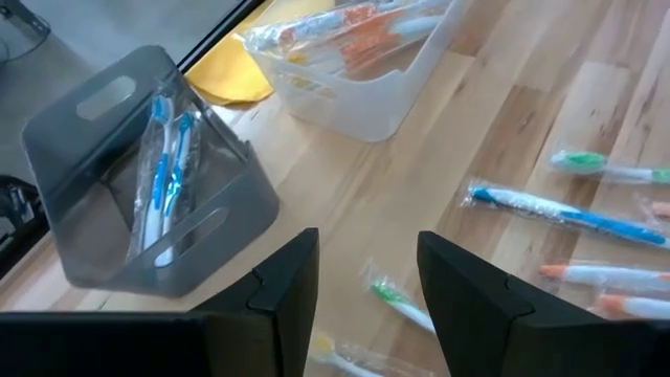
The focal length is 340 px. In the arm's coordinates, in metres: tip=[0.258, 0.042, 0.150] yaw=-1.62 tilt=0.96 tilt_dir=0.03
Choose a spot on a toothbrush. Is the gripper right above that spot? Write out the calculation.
Toothbrush: at (580, 162)
Spot straight below the gripper: (379, 340)
Error right in the picture ≈ 0.158 m
Error up in the picture ≈ 0.112 m
Picture right, in the arm's axes = (cos(yaw), sin(yaw)) = (cos(-1.62), sin(-1.62)) = (-0.049, -0.999)
Picture up, in the arm's axes = (-sin(yaw), cos(yaw)) = (0.999, -0.049)
Move = error right × picture right + error up × picture up = 0.158 × (-0.049, -0.999) + 0.112 × (0.999, -0.049) = (0.104, -0.163) m
Target = tip + move = (0.258, 0.042) + (0.104, -0.163) = (0.362, -0.121) m
Length of the move = √(0.104² + (-0.163)²) = 0.193 m
Lined up (within 0.02 m)? 0.193 ≥ 0.02, so no
